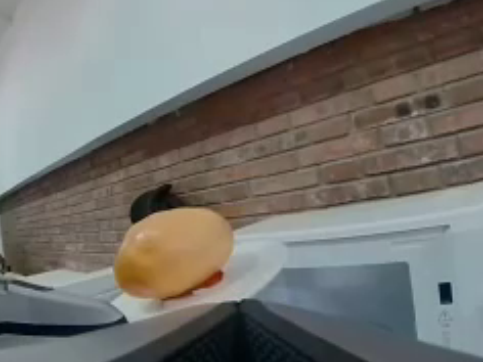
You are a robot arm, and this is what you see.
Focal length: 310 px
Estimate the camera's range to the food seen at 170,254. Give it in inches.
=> That's 8.1 inches.
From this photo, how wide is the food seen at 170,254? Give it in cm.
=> Around 8.3 centimeters across.
